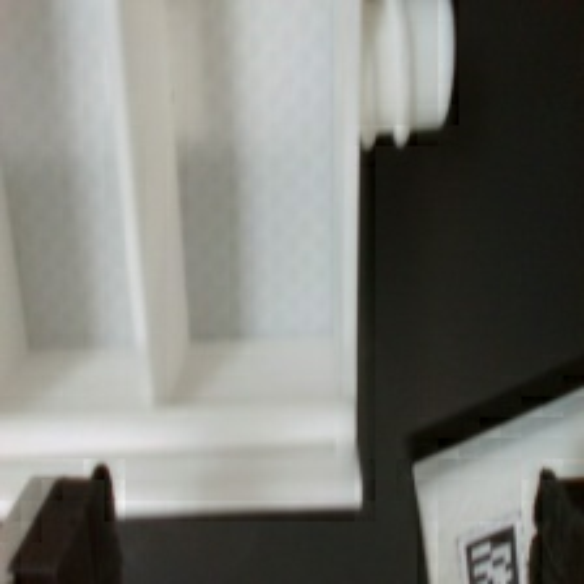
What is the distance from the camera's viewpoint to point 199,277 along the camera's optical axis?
0.538 ft

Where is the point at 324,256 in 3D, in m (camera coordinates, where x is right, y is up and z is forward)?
(0.011, 0.007, 0.160)

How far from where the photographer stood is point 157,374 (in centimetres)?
12.9

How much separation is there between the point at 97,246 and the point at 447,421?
0.147 metres

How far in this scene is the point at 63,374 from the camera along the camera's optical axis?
155mm

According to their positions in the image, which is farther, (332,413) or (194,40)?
(194,40)

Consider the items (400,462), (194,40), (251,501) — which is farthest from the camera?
(400,462)

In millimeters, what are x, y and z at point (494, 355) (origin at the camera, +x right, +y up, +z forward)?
(80, -16, 167)

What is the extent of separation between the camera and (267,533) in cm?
18.6

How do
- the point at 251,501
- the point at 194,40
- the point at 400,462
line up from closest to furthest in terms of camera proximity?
the point at 251,501
the point at 194,40
the point at 400,462

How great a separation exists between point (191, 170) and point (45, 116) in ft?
0.179

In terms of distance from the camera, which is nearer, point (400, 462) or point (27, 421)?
point (27, 421)

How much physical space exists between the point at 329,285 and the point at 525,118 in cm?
7.8

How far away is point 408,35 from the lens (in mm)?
112

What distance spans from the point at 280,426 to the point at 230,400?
0.030 m

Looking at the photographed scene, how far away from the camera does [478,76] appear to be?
5.79 inches

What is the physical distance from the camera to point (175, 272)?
5.95 inches

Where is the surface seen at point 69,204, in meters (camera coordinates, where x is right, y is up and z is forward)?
(-0.087, 0.018, 0.159)

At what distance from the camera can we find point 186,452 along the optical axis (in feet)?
0.382

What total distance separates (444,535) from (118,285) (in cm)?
14.4

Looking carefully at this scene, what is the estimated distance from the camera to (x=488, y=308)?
16.3cm

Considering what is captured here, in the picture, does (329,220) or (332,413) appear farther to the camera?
(329,220)

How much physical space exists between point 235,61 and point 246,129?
0.014 m
